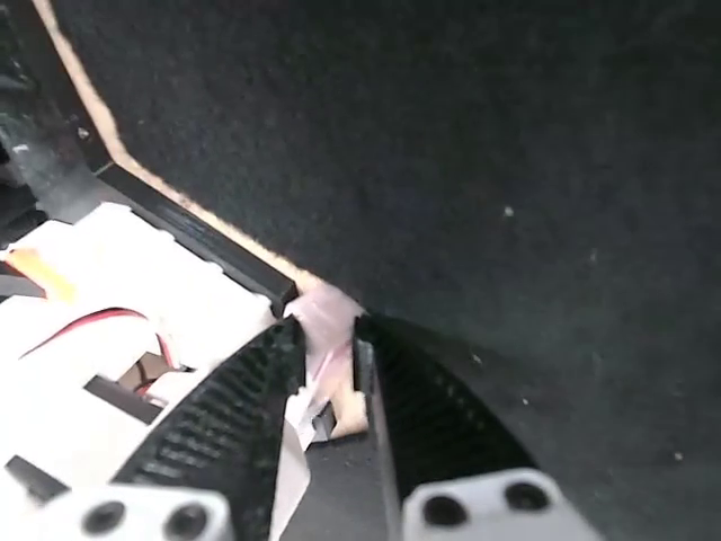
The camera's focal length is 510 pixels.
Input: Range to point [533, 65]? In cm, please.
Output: 7.0
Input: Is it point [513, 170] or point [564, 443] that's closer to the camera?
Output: point [513, 170]
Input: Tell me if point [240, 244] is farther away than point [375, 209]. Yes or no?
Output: Yes.
